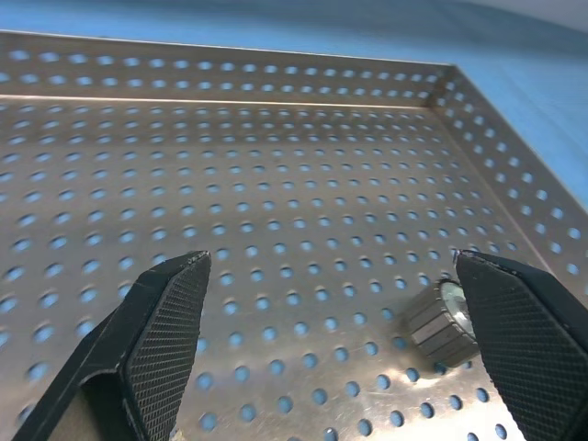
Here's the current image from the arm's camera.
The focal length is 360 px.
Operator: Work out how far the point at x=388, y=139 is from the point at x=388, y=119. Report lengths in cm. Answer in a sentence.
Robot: As the crow flies, the point at x=388, y=139 to the point at x=388, y=119 is 2.5 cm.
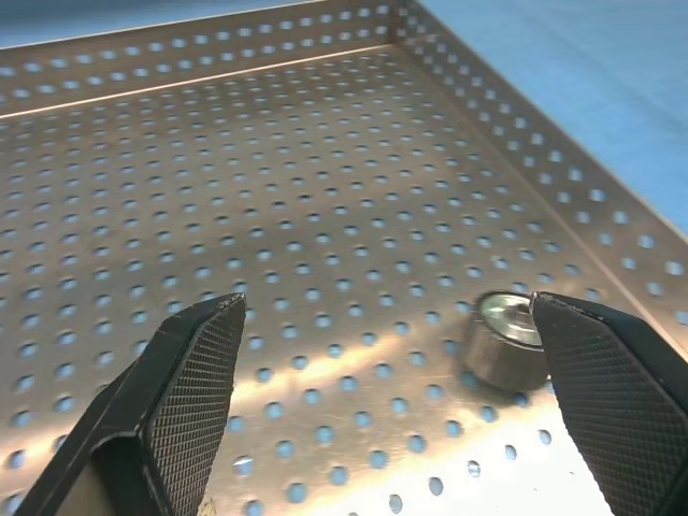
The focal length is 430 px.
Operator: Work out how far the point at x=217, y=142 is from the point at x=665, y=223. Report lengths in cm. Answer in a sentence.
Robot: As the crow flies, the point at x=217, y=142 to the point at x=665, y=223 is 27.0 cm.
